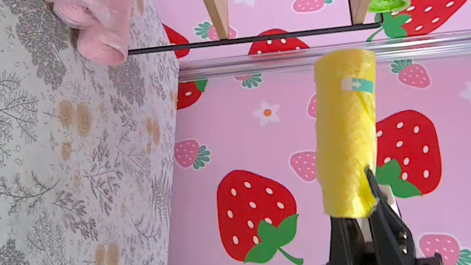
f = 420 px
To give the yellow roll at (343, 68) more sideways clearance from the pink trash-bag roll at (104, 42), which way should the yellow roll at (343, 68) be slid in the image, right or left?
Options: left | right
right
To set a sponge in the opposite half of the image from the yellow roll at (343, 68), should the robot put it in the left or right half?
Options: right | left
left
